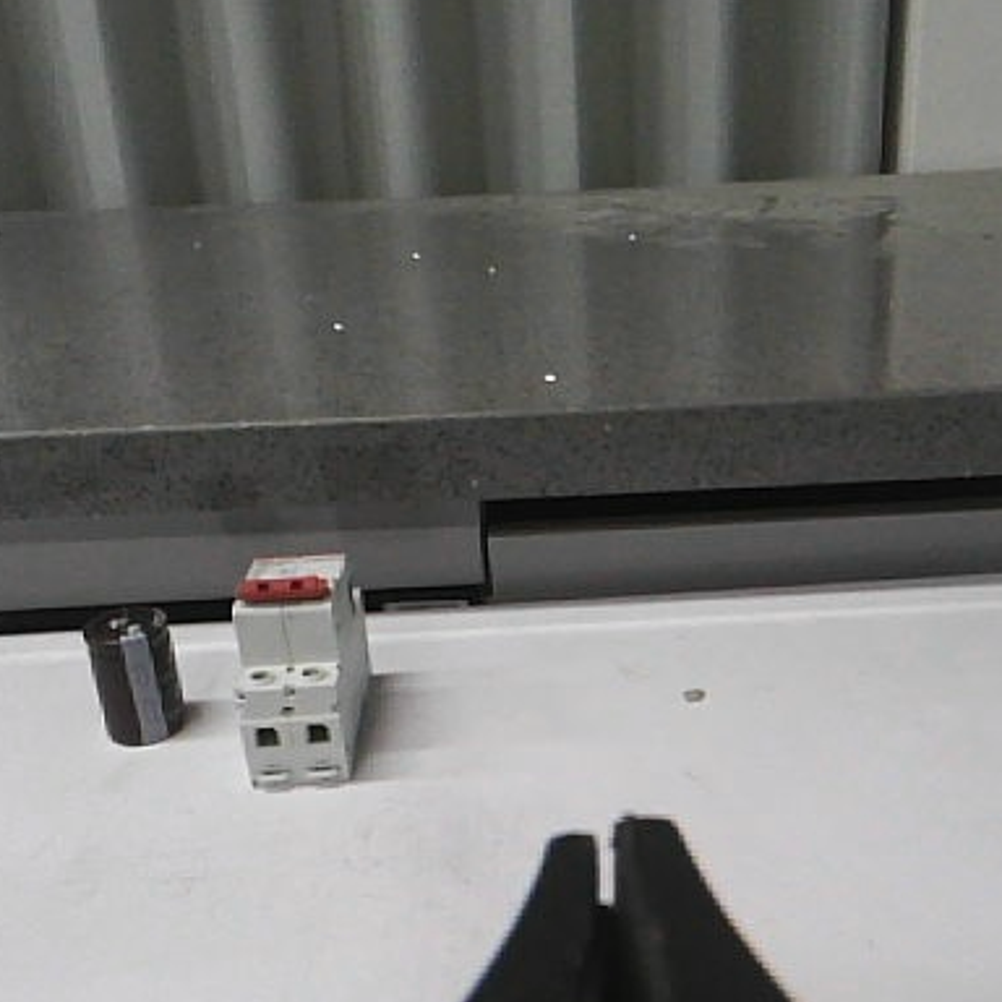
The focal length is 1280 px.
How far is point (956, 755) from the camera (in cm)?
46.6
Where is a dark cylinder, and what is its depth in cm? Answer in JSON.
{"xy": [129, 645], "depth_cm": 47.7}
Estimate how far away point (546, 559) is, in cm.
59.2
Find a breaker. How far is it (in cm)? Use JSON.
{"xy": [298, 611], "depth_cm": 45.0}
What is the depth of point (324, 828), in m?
0.443
